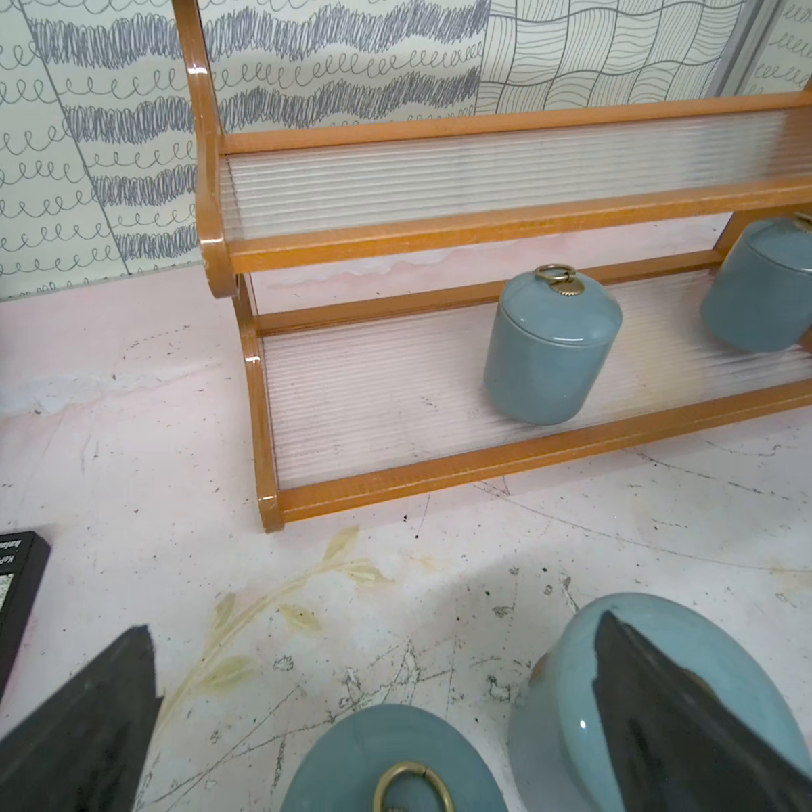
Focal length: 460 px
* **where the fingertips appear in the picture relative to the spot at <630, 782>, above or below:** above
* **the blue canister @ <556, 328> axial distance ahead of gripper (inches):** 7.8
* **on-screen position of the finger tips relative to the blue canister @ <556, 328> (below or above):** below
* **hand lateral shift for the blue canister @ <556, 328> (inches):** right by 4.2
